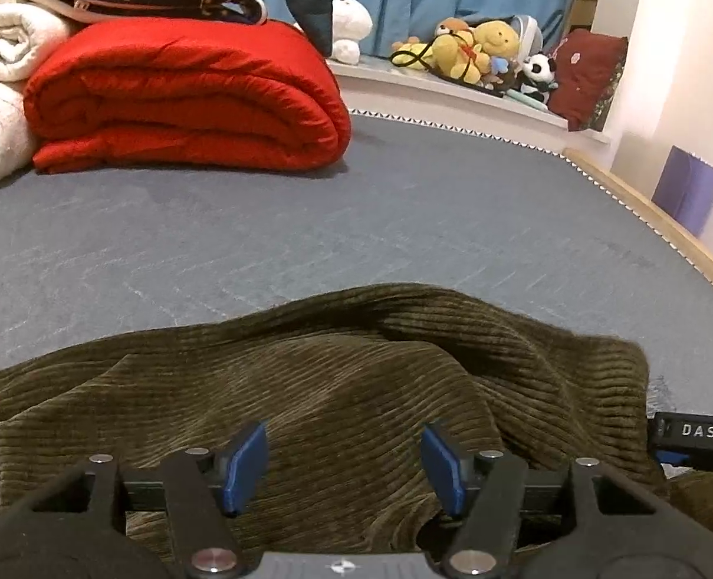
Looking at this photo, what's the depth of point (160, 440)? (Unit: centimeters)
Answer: 26
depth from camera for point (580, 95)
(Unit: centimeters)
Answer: 124
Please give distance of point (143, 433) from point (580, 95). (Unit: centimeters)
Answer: 153
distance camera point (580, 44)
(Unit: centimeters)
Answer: 124
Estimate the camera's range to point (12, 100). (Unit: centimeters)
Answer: 54
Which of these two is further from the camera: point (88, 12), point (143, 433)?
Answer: point (88, 12)
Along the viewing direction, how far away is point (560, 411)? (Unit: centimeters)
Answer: 25
